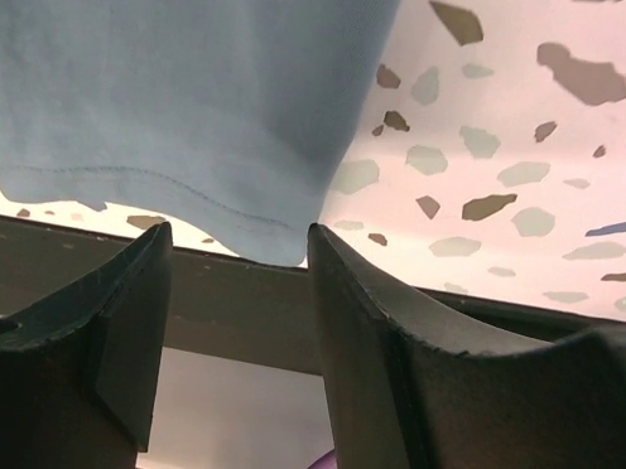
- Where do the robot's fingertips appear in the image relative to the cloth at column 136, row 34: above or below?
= below
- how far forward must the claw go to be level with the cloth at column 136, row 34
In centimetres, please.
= 4.6
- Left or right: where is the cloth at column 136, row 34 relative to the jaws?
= left
